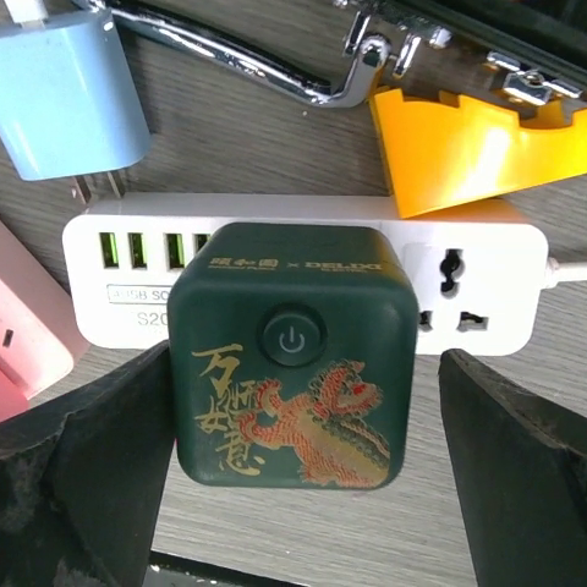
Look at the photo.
Suppose the blue cube socket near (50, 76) stays put and the gripper edges left from the camera's view. Does the gap between them shrink? yes
Suppose scene points in front of the lens get negative z values. Which object's z is the minimum of the two, the dark green cube plug or the white power strip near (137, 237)? the white power strip
If the dark green cube plug and the white power strip were swept rightward together in the camera's view, which of the white power strip or the dark green cube plug would be at the back, liable to be bumped from behind? the white power strip
If the wrist rolled 180 degrees so the camera is upside down, would the blue cube socket show up to the right or left of the dark green cube plug? right
In the OpenGL convention, where the camera looks down the negative z axis, which object has a z value nearer to zero, the dark green cube plug or the white power strip? the dark green cube plug
If the photo were flipped upside down, which of the dark green cube plug or the blue cube socket would end up nearer the bottom edge? the blue cube socket
